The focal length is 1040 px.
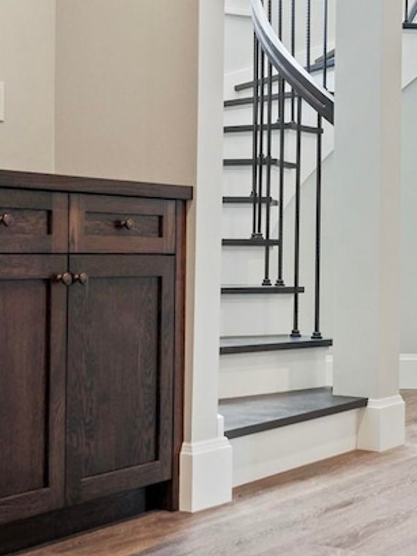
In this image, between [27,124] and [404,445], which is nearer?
[27,124]

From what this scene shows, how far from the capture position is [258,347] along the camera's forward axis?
11.8 feet

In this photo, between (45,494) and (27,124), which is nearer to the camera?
(45,494)

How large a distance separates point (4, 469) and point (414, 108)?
11.1 feet

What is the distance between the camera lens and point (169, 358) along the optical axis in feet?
8.98

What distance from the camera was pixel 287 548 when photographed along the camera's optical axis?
2.43 m

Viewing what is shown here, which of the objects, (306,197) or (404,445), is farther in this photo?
(306,197)

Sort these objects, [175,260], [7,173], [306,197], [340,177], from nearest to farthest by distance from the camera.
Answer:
[7,173] < [175,260] < [340,177] < [306,197]

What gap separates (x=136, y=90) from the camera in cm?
286

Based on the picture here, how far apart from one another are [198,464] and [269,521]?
0.25 m

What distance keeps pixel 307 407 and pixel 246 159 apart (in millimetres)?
1609

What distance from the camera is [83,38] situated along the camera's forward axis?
2.97m

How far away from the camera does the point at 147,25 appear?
2.83 metres

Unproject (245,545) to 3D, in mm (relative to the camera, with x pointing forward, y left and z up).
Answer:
(2447, -86, -623)

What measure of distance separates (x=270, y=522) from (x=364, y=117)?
1.54 meters

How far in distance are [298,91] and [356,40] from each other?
0.52 metres

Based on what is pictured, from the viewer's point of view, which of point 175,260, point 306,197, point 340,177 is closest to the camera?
point 175,260

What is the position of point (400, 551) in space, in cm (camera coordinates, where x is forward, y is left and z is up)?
(241, -44, -63)

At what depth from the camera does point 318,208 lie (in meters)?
3.95

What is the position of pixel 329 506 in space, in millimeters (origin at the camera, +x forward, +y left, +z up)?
(2812, -326, -613)

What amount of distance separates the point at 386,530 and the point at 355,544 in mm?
156

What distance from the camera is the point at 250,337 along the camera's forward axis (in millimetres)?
3920

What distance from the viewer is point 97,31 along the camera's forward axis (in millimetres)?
2934
